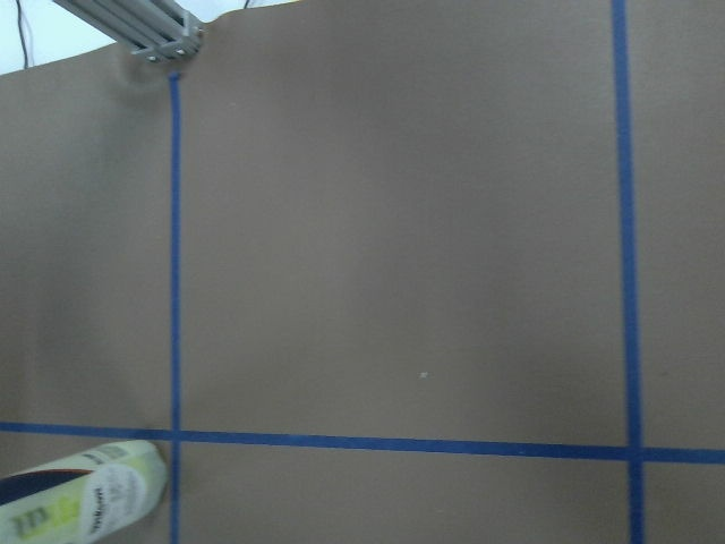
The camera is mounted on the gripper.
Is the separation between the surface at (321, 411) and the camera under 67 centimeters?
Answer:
Yes
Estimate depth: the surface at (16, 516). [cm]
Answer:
35.1 centimeters
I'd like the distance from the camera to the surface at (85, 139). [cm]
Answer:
55.4 centimeters
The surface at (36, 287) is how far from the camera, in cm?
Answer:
56.4 centimeters
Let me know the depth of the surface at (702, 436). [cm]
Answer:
36.5 centimeters
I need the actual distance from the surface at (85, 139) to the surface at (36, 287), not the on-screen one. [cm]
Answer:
16.8 centimeters
